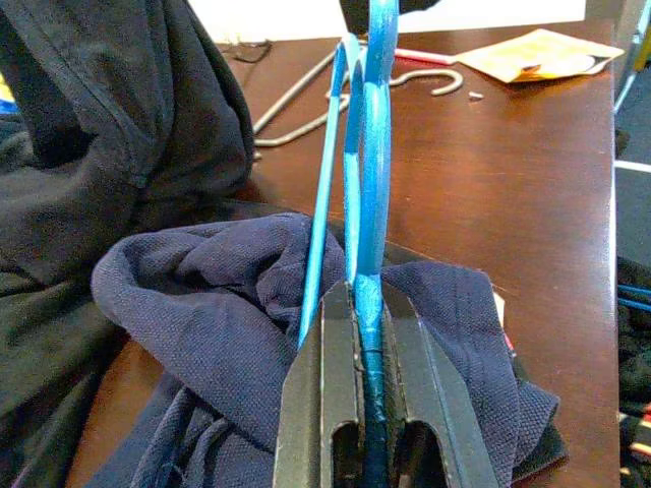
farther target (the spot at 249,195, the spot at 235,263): The spot at 249,195.
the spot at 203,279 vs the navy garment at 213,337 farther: The spot at 203,279.
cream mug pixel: No cream mug visible.
